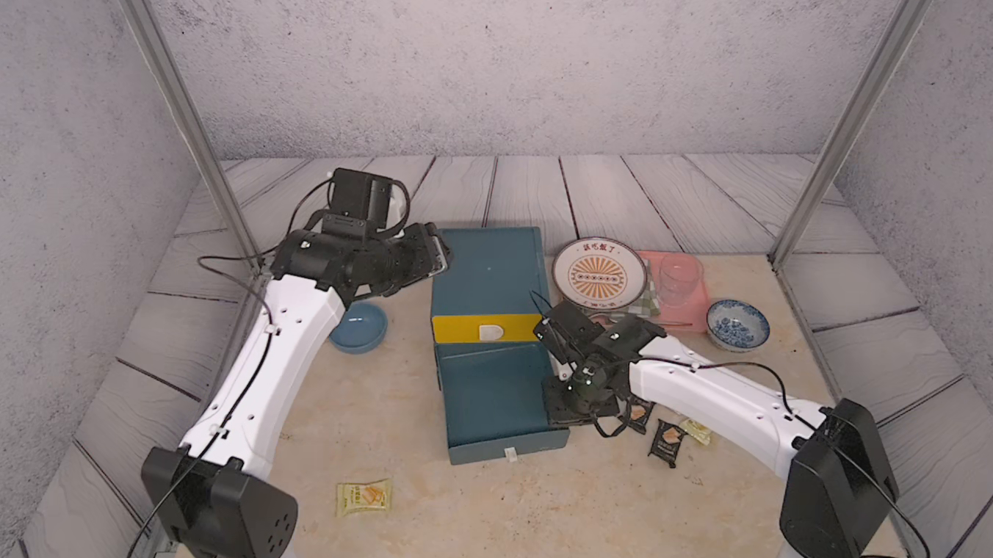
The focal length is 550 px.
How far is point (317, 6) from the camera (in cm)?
87.4
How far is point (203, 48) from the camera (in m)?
0.915
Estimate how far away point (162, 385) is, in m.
0.930
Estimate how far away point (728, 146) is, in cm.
106.8
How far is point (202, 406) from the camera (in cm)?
106.1
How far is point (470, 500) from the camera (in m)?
0.890
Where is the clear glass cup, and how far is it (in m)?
(679, 274), 1.145 m
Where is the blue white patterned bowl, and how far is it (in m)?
(736, 326), 1.089 m
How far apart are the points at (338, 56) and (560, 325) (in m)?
0.613
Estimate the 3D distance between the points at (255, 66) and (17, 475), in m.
0.687
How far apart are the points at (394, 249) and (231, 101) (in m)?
0.561
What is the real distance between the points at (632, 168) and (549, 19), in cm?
34.3
